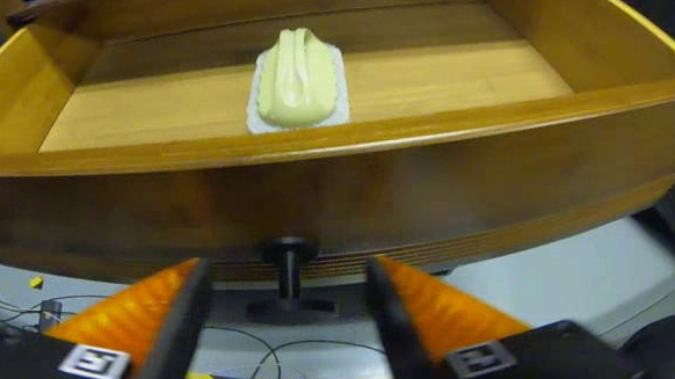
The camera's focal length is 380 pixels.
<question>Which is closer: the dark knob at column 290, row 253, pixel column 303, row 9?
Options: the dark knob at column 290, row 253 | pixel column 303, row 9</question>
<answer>the dark knob at column 290, row 253</answer>
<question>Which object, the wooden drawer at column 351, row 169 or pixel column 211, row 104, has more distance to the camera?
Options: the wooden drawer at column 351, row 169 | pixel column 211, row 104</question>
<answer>pixel column 211, row 104</answer>
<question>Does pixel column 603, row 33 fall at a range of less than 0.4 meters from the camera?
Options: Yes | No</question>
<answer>Yes</answer>
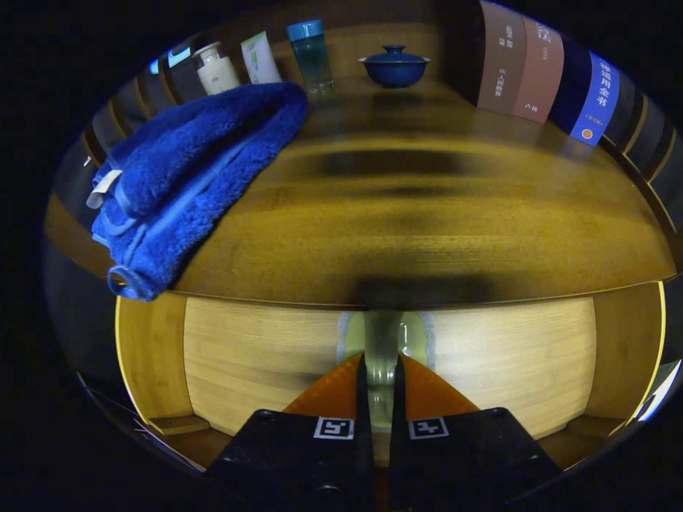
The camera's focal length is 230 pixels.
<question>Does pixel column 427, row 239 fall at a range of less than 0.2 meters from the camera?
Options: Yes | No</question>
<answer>Yes</answer>
